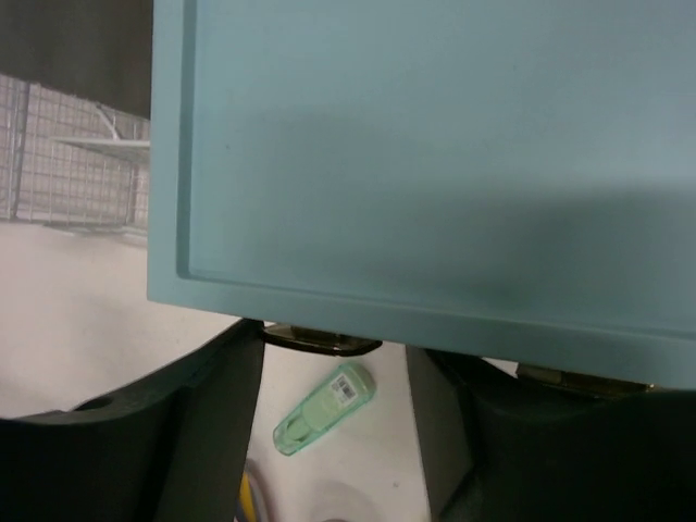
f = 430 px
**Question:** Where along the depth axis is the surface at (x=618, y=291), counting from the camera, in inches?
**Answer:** 2.7 inches

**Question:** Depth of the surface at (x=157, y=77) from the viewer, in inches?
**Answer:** 4.8 inches

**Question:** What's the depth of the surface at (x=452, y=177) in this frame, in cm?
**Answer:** 8.5 centimeters

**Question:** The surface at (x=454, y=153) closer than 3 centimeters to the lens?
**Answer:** no

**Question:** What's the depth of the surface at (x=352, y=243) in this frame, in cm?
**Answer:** 9.5 centimeters

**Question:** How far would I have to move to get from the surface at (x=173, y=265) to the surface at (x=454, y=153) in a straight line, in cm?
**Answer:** 8.3 centimeters

